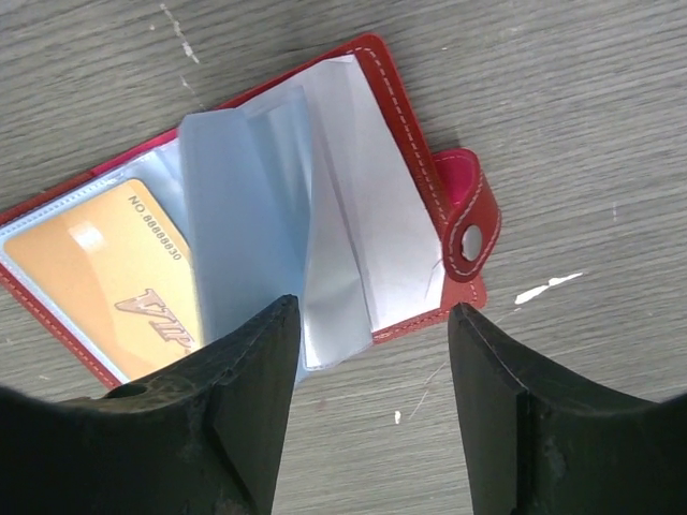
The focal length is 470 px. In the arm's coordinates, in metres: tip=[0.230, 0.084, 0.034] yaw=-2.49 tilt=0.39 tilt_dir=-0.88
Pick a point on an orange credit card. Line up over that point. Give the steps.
Orange credit card: at (103, 256)
Spot straight below the gripper: (374, 286)
Offset right in the picture ≈ -0.089 m
Offset up in the picture ≈ 0.013 m
Picture right, in the arm's axes = (cos(yaw), sin(yaw)) = (cos(-2.49), sin(-2.49)) = (-0.795, -0.606)
Picture up, in the arm's axes = (-sin(yaw), cos(yaw)) = (0.606, -0.795)
Move = offset right × picture right + offset up × picture up = -0.089 × (-0.795, -0.606) + 0.013 × (0.606, -0.795) = (0.079, 0.044) m
Goal = tip + move = (0.230, 0.084) + (0.079, 0.044) = (0.309, 0.128) m
Length of the move = √(0.079² + 0.044²) = 0.090 m
Already lined up (within 0.02 m)? 0.090 ≥ 0.02, so no
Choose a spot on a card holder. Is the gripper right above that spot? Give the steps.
Card holder: at (331, 233)
Spot straight below the gripper: (374, 286)
Offset right in the picture ≈ -0.014 m
Offset up in the picture ≈ 0.022 m
Picture right, in the arm's axes = (cos(yaw), sin(yaw)) = (cos(-2.49), sin(-2.49)) = (-0.795, -0.606)
Picture up, in the arm's axes = (-sin(yaw), cos(yaw)) = (0.606, -0.795)
Move = offset right × picture right + offset up × picture up = -0.014 × (-0.795, -0.606) + 0.022 × (0.606, -0.795) = (0.024, -0.009) m
Goal = tip + move = (0.230, 0.084) + (0.024, -0.009) = (0.254, 0.075) m
Length of the move = √(0.024² + (-0.009)²) = 0.026 m
Lined up (within 0.02 m)? 0.026 ≥ 0.02, so no
